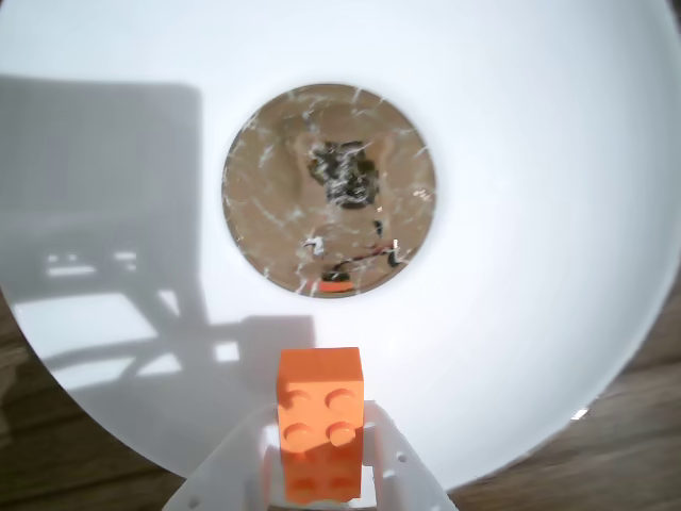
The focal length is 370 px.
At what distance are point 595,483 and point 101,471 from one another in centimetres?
15.8

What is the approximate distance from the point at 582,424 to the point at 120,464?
14.5cm

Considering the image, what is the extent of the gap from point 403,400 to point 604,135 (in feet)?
0.279

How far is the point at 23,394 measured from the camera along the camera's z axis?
4.77 inches

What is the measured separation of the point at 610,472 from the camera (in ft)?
0.365

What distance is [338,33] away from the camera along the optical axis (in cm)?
9.6

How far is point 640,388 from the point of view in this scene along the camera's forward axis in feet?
0.347

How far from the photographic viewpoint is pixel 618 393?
0.349 ft

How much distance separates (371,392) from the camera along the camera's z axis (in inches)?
4.32

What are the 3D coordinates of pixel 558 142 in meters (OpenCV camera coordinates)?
(0.063, -0.035, 0.094)

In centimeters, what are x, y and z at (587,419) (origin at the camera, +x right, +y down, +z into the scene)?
(8.2, 4.1, 10.9)

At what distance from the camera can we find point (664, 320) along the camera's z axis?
0.335ft

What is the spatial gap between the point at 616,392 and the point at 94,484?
0.546 feet

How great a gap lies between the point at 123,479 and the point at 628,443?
159mm

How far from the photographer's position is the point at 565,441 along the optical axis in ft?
0.363

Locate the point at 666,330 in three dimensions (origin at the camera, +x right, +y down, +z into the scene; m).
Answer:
(0.100, 0.014, 0.103)

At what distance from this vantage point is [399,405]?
0.108m
